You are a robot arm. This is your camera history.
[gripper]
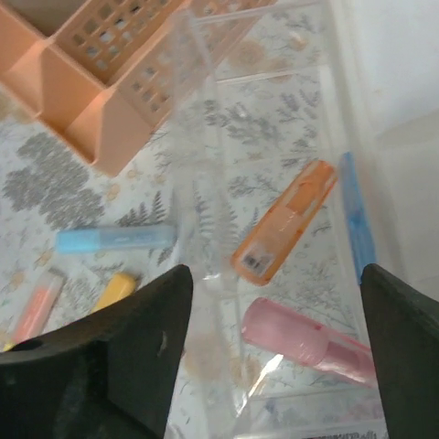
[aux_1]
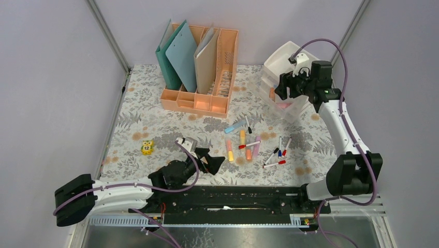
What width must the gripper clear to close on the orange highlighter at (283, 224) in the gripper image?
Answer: 2.4 cm
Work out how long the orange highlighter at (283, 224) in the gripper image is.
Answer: 8.6 cm
